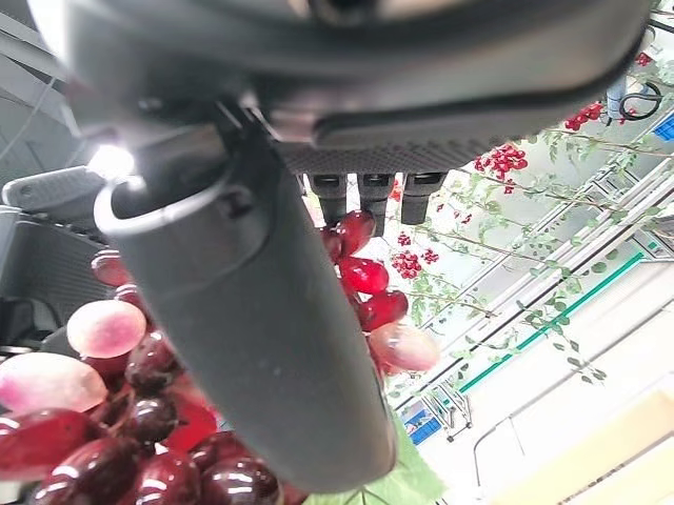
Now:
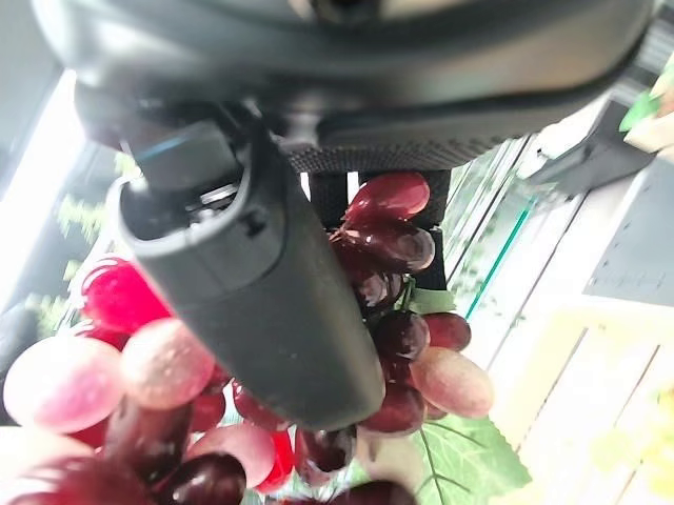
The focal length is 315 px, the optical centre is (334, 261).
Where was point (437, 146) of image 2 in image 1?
on the gripper
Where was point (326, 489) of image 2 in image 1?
out of view
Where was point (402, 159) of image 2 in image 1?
on the gripper
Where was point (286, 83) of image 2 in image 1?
on the gripper
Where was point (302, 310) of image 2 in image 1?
moved
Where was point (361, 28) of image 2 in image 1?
on the gripper
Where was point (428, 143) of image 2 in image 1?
on the gripper
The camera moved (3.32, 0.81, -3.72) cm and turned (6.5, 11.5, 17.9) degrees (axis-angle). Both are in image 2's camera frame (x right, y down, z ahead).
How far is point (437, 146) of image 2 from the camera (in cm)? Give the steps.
In image 1: it moves with the camera, so can't triangulate
Depth by eye ≈ 6.9 cm
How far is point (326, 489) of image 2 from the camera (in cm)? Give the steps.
In image 1: out of view, so can't triangulate
Depth by eye ≈ 11.0 cm
